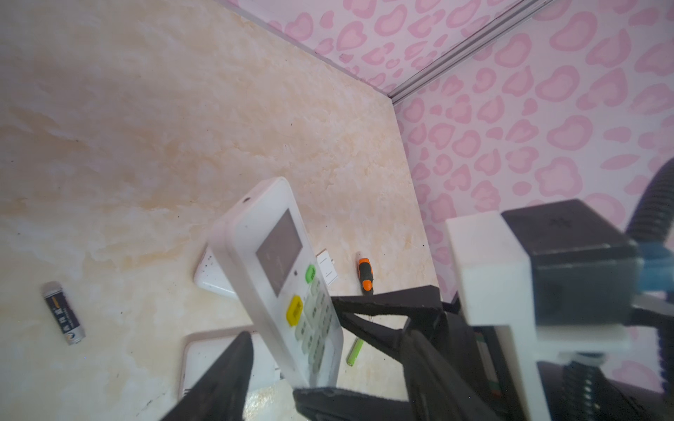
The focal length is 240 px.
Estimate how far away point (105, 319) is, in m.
0.202
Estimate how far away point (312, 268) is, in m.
0.142
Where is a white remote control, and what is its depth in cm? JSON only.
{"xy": [258, 240], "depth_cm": 9.9}
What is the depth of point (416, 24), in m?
0.545
